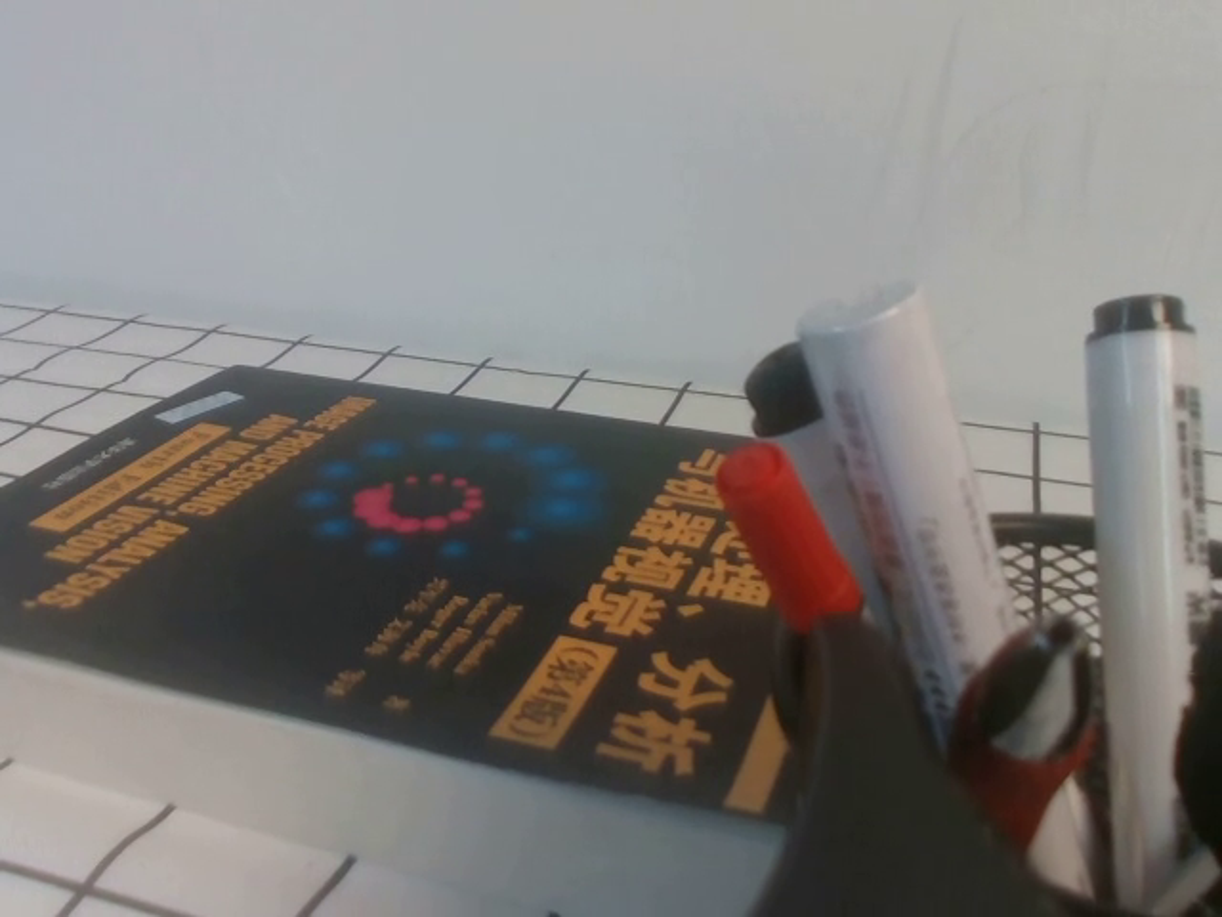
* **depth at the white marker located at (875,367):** 13.1 centimeters
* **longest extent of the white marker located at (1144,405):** 8.2 centimeters
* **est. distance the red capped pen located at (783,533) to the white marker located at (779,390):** 2.6 centimeters
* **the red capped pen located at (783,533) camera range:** 12.9 centimeters
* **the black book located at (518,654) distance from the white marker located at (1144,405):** 14.6 centimeters
